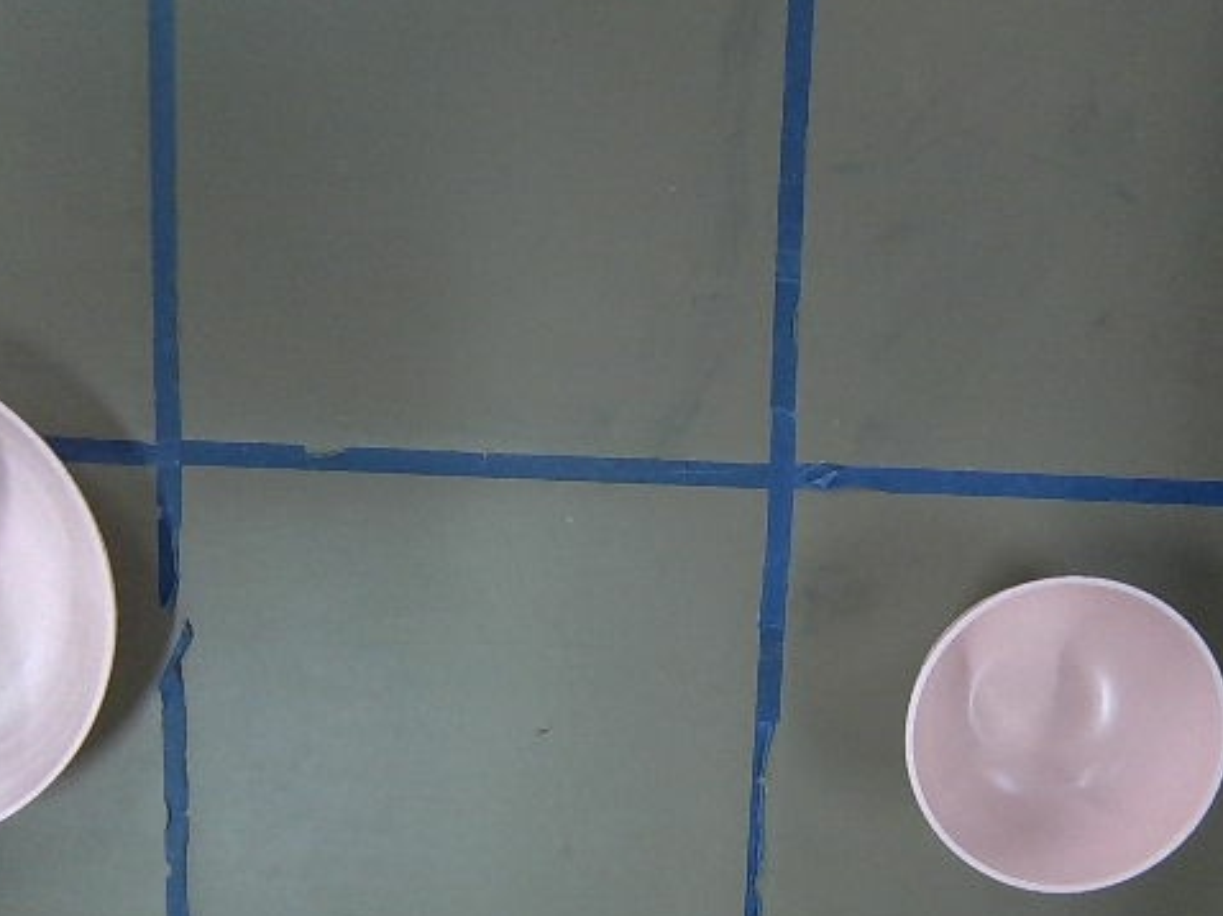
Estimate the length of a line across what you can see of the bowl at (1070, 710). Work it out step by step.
Actual size ≈ 12.1 cm
Edge pixels: (1068, 576), (1068, 891)
Apparent size = 891 - 576 = 315 px
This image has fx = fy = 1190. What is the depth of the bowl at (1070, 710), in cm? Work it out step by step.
Depth = focal length × actual size / apparent size = 1190 × 12.1 / 315 = 45.7 cm
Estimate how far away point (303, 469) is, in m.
0.476
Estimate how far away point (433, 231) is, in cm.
46.2
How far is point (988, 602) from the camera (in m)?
0.438
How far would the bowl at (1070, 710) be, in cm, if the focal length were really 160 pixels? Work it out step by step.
Depth = focal length × actual size / apparent size = 160 × 12.1 / 315 = 6.1 cm
